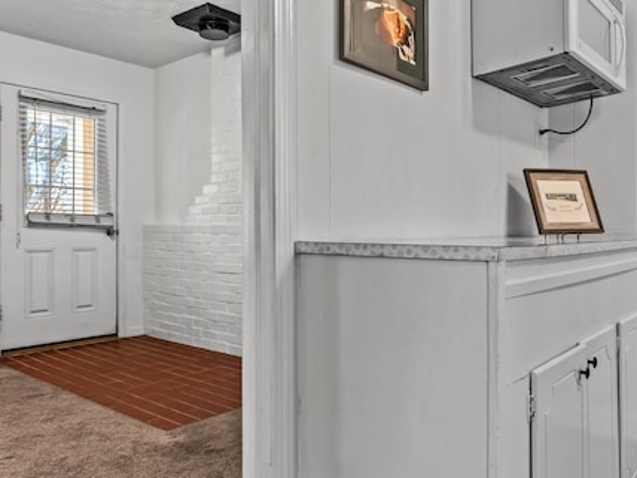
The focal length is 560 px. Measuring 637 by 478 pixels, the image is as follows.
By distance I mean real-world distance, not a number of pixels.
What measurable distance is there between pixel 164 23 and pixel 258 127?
122 inches

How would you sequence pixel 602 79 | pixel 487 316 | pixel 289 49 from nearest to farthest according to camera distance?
pixel 487 316 < pixel 289 49 < pixel 602 79

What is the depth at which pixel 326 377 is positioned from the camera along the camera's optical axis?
1.35 metres

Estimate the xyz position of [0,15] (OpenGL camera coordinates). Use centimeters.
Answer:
(-217, 153, -392)

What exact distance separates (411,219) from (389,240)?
0.15 meters

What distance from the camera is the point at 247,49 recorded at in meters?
1.38

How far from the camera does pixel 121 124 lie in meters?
4.90

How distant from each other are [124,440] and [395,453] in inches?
67.0

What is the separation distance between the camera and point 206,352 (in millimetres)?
4369

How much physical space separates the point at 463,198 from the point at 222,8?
99.3 inches

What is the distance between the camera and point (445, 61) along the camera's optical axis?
1.94 metres

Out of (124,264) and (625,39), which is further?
(124,264)

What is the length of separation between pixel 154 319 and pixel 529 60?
4.00 metres

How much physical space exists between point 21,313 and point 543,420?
4.22 meters

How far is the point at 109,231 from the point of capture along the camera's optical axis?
487 cm

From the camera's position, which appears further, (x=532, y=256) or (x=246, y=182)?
(x=246, y=182)

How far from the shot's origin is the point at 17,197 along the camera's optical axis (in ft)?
14.3

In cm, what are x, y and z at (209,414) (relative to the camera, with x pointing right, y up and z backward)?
(-56, -90, -288)

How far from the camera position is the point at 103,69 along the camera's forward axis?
4.79m

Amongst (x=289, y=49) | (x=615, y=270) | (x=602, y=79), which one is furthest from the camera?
(x=602, y=79)

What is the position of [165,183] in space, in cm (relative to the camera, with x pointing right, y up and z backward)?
(-133, 48, -496)

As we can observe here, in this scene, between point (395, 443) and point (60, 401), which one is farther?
point (60, 401)

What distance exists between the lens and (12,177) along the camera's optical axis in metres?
4.31
